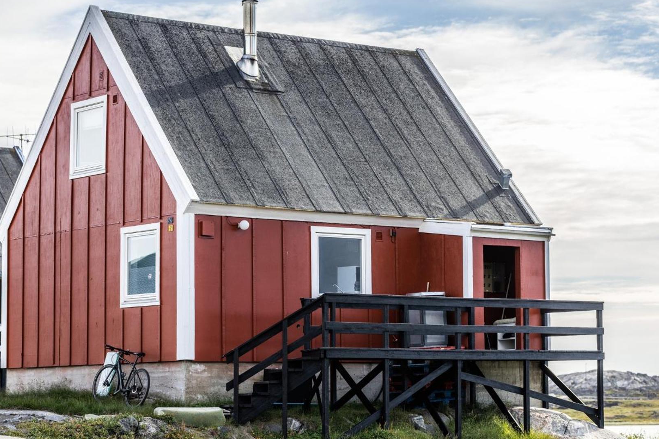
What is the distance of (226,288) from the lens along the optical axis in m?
20.1

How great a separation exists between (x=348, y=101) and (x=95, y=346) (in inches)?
308

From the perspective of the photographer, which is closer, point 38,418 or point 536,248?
point 38,418

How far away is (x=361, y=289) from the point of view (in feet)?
71.1

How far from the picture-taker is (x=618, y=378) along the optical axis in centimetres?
5805

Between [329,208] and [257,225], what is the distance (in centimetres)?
158

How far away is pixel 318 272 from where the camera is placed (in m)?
21.3

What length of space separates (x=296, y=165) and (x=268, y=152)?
2.01 feet

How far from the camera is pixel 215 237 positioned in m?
20.1

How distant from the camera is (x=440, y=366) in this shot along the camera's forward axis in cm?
1921

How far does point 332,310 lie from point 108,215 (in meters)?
6.16

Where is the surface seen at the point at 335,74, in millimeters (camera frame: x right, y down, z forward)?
(141, -3323, 25364)

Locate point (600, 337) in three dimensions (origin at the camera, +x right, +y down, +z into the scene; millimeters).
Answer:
(5291, 2311, 21454)

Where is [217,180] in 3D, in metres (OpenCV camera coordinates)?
(-2.08, -0.73, 20.48)

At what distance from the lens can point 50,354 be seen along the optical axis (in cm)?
2282

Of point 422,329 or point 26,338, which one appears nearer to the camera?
point 422,329

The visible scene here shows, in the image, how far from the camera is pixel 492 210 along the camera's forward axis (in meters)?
23.8

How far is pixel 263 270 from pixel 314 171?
8.62ft

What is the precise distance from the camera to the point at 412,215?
2242cm

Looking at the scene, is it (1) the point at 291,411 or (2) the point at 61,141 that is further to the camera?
(2) the point at 61,141

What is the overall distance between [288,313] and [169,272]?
2.37 metres
